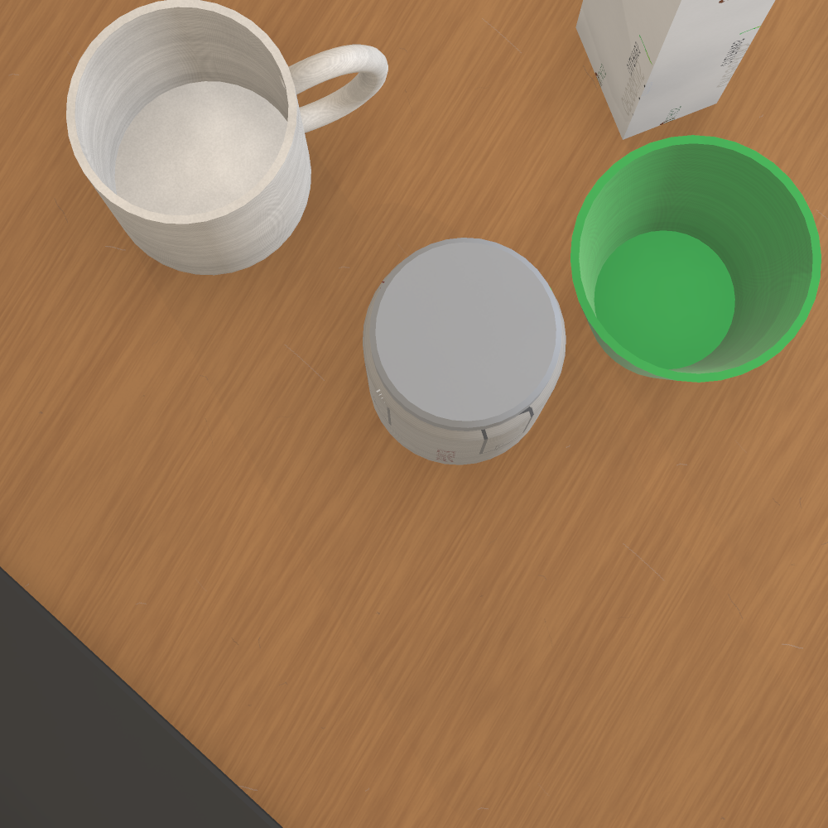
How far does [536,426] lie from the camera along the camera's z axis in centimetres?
76.1

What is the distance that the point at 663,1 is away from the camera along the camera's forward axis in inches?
24.62

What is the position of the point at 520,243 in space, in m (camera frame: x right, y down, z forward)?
(0.042, -0.067, 0.769)

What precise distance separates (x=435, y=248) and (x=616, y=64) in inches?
5.10

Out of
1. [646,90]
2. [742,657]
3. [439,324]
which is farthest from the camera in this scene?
[742,657]

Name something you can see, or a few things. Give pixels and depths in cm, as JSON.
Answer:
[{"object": "cup", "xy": [695, 259], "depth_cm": 76.4}]

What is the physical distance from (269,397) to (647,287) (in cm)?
15.3

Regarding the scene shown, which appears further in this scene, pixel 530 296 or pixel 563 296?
pixel 563 296

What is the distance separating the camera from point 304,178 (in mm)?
740

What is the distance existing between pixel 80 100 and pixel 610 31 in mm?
194

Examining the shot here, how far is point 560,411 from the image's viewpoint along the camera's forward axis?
761 millimetres

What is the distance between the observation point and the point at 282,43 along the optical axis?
2.552 ft

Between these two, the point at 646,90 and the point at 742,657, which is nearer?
the point at 646,90

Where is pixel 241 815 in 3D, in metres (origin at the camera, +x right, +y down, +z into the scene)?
(-0.065, 0.150, 0.734)

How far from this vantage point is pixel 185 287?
30.18 inches

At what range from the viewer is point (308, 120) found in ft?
2.449

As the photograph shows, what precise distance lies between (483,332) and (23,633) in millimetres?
224

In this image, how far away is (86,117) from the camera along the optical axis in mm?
700
